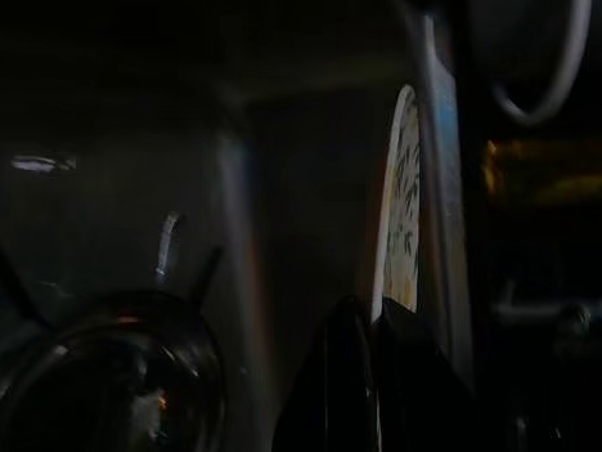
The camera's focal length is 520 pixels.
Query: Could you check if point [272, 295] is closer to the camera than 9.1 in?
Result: no
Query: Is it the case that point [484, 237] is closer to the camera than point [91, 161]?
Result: no
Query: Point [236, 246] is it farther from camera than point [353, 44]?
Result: yes
